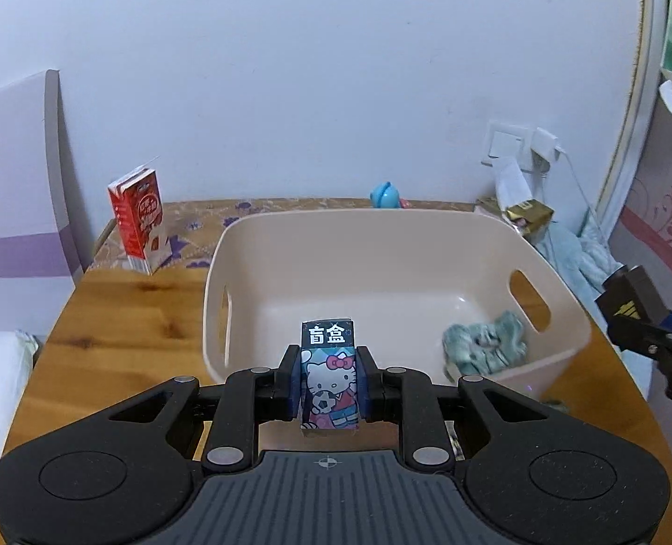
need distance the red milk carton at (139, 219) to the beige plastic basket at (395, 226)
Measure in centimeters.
30.4
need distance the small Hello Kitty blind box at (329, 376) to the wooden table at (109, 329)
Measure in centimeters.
33.6
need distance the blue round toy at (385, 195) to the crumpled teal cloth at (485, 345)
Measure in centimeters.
28.6
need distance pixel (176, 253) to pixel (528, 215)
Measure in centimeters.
55.0
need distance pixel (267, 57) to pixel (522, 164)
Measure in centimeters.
52.6
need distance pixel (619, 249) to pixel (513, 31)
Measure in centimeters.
58.7
